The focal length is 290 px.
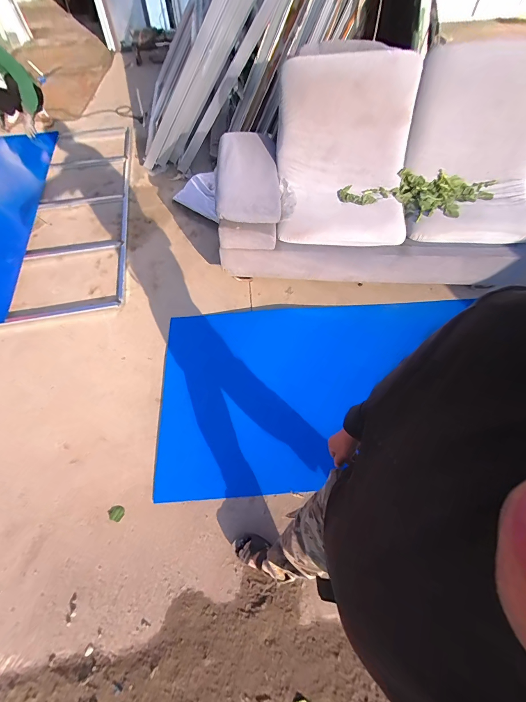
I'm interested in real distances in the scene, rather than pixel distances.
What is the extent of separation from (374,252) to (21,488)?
2037 mm

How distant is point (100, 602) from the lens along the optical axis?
3.615 feet

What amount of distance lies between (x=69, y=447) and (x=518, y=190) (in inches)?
96.39

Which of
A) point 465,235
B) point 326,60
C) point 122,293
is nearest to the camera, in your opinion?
point 326,60

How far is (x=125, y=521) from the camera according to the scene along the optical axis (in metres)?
1.230

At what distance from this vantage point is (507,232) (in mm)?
1349

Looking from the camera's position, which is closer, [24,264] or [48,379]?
[48,379]

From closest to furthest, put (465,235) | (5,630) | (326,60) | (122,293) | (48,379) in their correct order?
(5,630)
(326,60)
(465,235)
(48,379)
(122,293)

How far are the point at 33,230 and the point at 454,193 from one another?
268.0 centimetres

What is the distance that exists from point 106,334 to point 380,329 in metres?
1.625

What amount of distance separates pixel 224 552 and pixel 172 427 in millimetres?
598

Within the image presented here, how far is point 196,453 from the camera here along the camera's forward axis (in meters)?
1.398

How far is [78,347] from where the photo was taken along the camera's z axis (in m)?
1.621

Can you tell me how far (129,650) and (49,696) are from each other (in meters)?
0.270

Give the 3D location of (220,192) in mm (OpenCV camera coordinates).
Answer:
(-228, -859, 1557)

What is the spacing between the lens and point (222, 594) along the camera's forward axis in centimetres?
110.8

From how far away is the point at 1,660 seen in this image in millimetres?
1019

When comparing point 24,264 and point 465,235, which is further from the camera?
point 24,264

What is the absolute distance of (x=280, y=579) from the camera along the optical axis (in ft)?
3.339

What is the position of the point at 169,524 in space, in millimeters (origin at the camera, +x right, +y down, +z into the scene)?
(-399, 739, 1228)

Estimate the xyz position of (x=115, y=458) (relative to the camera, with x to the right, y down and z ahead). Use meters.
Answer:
(-0.691, 0.504, 1.350)

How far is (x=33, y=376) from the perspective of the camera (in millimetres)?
1551

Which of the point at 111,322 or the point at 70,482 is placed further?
the point at 111,322
